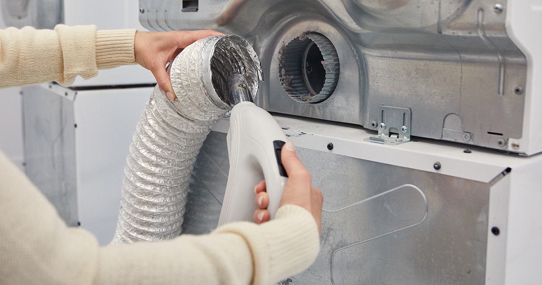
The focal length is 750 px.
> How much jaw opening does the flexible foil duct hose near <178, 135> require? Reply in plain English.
10.1 cm
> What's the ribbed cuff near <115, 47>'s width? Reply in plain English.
8.1 cm or so.
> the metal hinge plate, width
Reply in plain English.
Best guess: 5.3 cm.
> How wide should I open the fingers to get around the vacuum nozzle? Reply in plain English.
Best guess: 3.1 cm.
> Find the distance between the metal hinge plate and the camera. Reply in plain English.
Roughly 104.2 cm from the viewpoint.
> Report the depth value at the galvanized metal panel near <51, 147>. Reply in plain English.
The galvanized metal panel near <51, 147> sits about 164.3 cm away.
